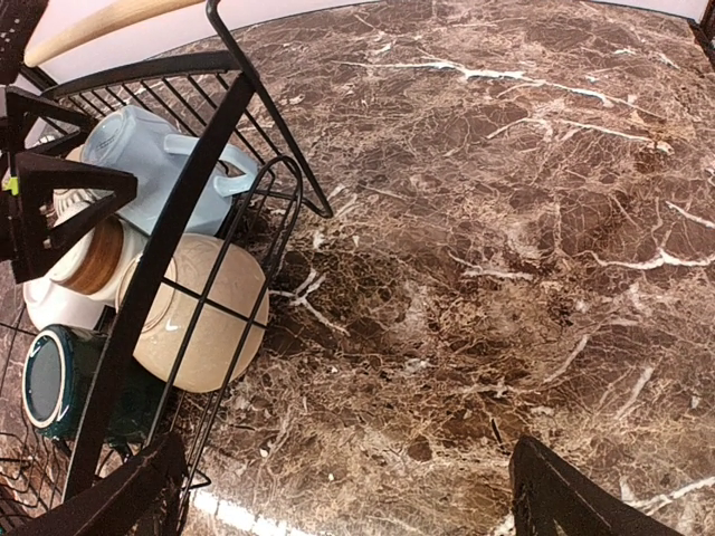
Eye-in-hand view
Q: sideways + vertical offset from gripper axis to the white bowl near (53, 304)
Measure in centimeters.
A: left by 26.5 cm, down by 5.9 cm
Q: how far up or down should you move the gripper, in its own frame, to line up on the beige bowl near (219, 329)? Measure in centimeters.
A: down by 3.9 cm
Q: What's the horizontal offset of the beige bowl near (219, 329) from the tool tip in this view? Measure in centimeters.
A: left by 7.7 cm
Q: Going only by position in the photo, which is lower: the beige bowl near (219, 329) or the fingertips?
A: the fingertips
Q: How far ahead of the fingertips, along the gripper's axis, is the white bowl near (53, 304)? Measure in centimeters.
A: ~17.0 cm
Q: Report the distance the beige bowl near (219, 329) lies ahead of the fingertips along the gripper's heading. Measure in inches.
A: ~4.6 in
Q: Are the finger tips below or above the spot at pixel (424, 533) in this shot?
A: above
